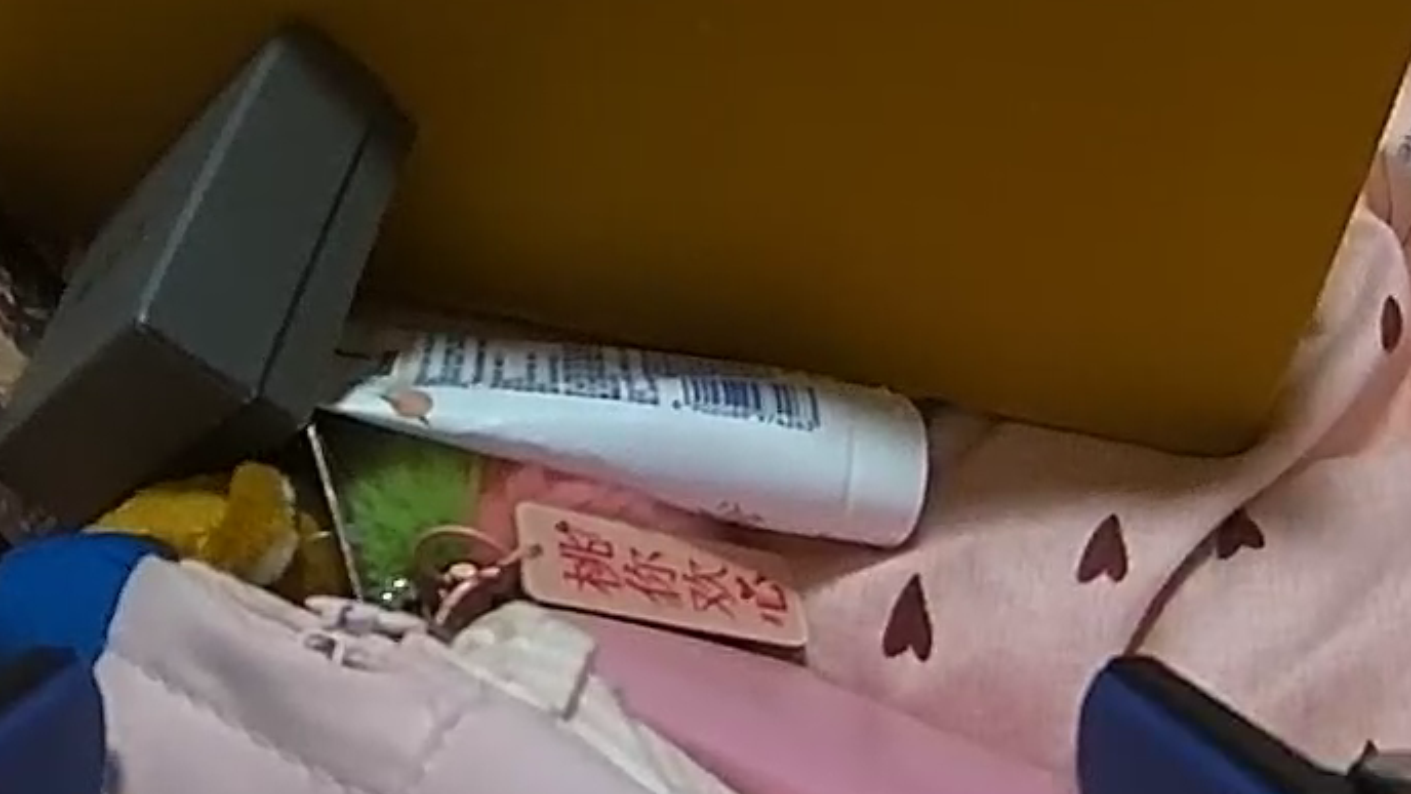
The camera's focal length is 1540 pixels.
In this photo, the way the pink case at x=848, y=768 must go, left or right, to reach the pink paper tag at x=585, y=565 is left.
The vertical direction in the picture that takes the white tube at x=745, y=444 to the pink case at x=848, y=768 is down.
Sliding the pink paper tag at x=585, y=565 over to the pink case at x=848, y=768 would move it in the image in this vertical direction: down.
